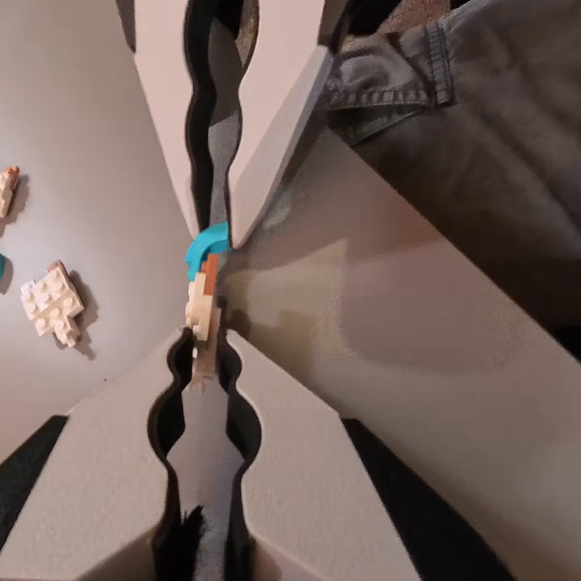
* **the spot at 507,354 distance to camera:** 5.4 in
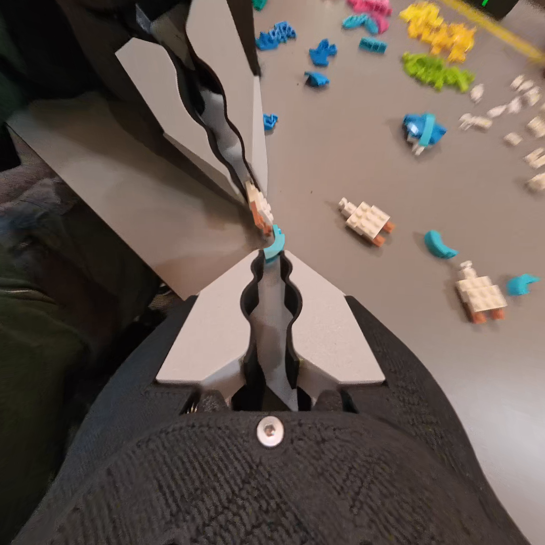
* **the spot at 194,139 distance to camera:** 5.4 in
